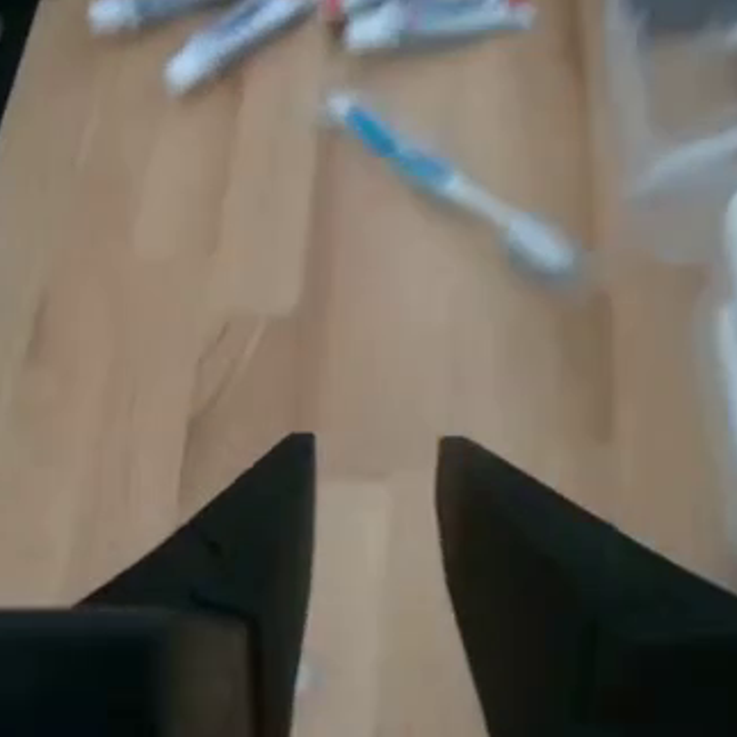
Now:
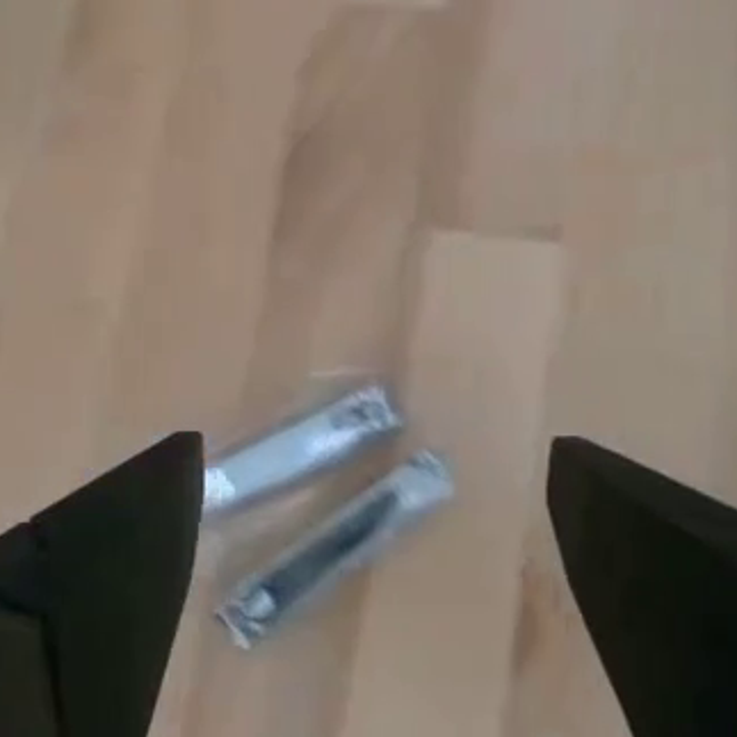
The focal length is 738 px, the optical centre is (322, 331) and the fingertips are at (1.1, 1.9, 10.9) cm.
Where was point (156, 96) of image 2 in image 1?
[91, 385]
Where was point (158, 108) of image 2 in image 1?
[93, 394]
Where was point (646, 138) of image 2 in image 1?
[440, 401]
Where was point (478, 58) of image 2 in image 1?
[320, 349]
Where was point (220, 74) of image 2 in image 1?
[137, 368]
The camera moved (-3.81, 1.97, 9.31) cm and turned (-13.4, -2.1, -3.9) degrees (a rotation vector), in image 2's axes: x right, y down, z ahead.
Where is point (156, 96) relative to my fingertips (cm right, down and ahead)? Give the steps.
In image 1: (91, 385)
Lens distortion: small
Corrected for the turn = (91, 385) rotated by (13.4, 2.1, 3.9) degrees = (121, 197)
Parallax in y = 197 - 96 = 101 px
Pixels from centre = 197 - 331 = -134 px
Depth = (focal length * move down - pixels from centre * move ahead) / parallax = (738 * 1.97 - (-134) * 9.31) / 101 = (1453.86 - (-1247.54)) / 101 = 2701.4 / 101 = 26.7 cm
Right of the camera = (x - centre x) * depth / focal length = (156 - 322) * 26.7 / 738 = -6.0 cm
Down from the camera = (y - centre y) * depth / focal length = (96 - 331) * 26.7 / 738 = -8.5 cm
From the fingertips = (right, down, depth) - fingertips = (-6.0, -8.5, 26.7) - (1.1, 1.9, 10.9) = (-7.1, -10.4, 15.8) cm
Is that point where the fingertips would close? no
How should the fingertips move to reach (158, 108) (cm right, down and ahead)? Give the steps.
In image 1: (93, 394)
Lens distortion: small
Corrected for the turn = (93, 394) rotated by (13.4, 2.1, 3.9) degrees = (122, 206)
Parallax in y = 206 - 108 = 98 px
Pixels from centre = 206 - 331 = -125 px
Depth = (focal length * move down - pixels from centre * move ahead) / parallax = (738 * 1.97 - (-125) * 9.31) / 98 = (1453.86 - (-1163.75)) / 98 = 2617.61 / 98 = 26.7 cm
Right of the camera = (x - centre x) * depth / focal length = (158 - 322) * 26.7 / 738 = -5.9 cm
Down from the camera = (y - centre y) * depth / focal length = (108 - 331) * 26.7 / 738 = -8.1 cm
From the fingertips = (right, down, depth) - fingertips = (-5.9, -8.1, 26.7) - (1.1, 1.9, 10.9) = (-7.0, -10.0, 15.8) cm
Is that point where the fingertips would close? no
